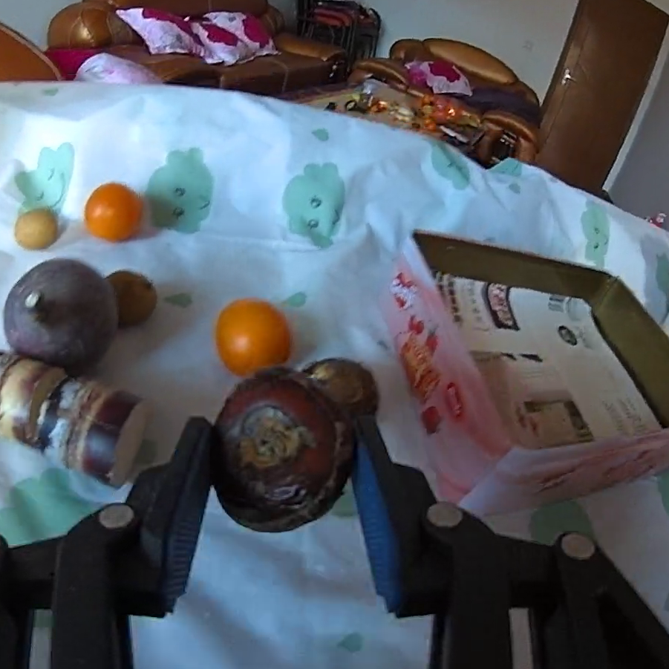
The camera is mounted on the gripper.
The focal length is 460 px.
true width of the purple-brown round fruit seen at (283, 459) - 33 millimetres
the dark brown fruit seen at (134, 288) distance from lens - 207 millimetres
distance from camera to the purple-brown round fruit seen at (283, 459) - 100 millimetres
